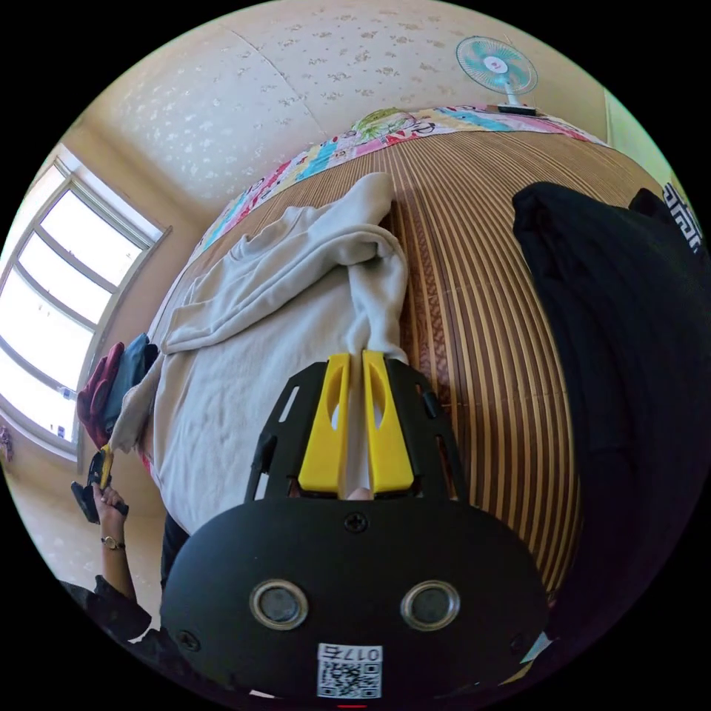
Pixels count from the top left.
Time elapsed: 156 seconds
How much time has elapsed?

156 seconds

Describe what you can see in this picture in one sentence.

A gripper with yellow fingertips is over a cream long-sleeved top laid on a brown striped mat, with dark clothing to the right, a fan at the back, a window on the left and a person's hand holding another gripper.

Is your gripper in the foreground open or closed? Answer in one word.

Closed

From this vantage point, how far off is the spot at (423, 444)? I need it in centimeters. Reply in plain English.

The spot at (423, 444) sits 7.1 cm from the camera.

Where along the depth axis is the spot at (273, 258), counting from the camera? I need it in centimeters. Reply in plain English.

The spot at (273, 258) has a depth from the camera of 26.0 cm.

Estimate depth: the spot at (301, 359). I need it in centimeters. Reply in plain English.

The depth at the spot at (301, 359) is 19.1 cm.

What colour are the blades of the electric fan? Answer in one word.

Teal

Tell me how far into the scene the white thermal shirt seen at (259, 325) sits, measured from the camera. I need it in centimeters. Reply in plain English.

The distance from the camera to the white thermal shirt seen at (259, 325) is 24.1 cm.

